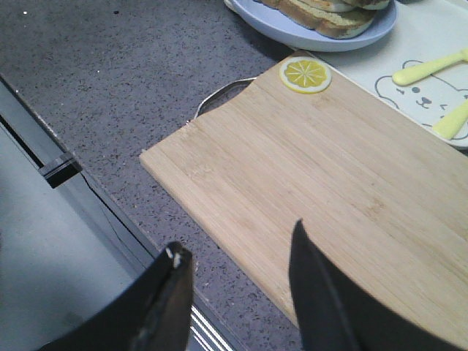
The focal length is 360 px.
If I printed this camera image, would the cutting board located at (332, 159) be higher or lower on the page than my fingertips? Higher
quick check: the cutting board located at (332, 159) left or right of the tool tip Right
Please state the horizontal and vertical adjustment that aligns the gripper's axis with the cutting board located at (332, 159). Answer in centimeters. Right by 9.3 centimeters, then down by 4.5 centimeters
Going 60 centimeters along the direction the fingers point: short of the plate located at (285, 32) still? No
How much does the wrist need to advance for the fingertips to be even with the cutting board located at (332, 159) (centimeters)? Approx. 23.5 centimeters
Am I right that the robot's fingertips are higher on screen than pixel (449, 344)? Yes
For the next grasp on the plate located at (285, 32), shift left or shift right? Right
